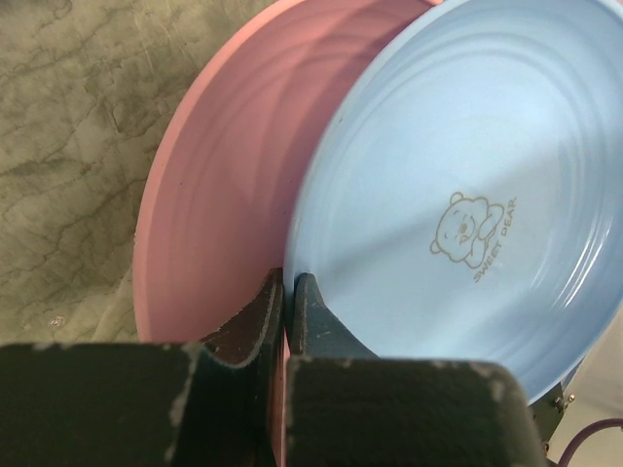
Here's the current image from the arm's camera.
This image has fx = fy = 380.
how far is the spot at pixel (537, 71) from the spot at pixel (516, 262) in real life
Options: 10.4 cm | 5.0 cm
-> 10.4 cm
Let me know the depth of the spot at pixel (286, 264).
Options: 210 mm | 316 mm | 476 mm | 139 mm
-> 139 mm
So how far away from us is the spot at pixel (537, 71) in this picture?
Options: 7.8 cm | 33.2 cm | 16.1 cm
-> 16.1 cm
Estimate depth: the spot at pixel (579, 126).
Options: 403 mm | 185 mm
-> 185 mm
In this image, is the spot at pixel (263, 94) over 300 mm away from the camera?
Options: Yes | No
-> No
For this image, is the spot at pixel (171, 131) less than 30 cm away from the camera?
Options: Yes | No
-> Yes
